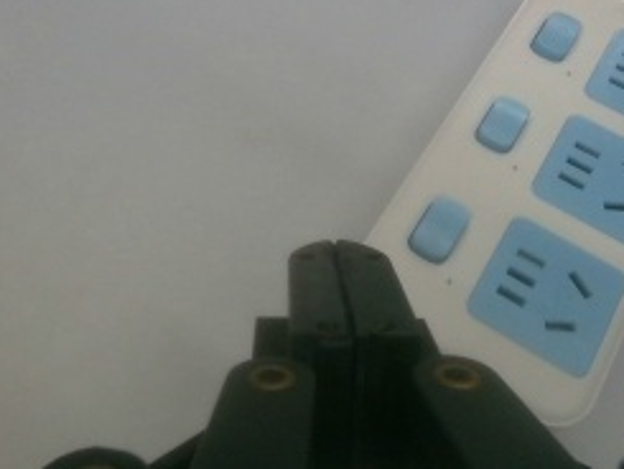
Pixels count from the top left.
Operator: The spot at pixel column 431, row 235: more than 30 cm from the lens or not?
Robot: no
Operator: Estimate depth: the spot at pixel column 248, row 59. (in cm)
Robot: 21.4
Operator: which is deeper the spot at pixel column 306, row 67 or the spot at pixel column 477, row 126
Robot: spot at pixel column 306, row 67
